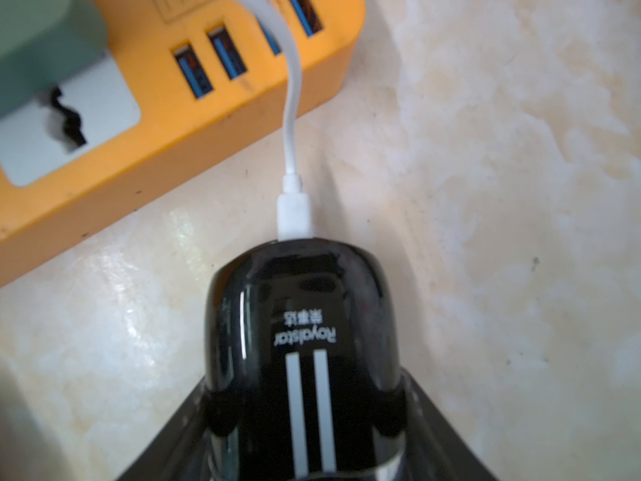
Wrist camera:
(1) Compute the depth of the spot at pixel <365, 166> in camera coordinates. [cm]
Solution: 10.3 centimeters
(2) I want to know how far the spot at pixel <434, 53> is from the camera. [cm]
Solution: 10.4 centimeters
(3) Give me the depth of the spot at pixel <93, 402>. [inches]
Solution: 3.7 inches
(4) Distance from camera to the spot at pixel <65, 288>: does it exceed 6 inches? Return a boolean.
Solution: False
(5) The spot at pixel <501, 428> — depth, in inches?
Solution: 4.6 inches
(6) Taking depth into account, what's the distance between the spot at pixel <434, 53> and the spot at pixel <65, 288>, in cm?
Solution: 15.5 centimeters
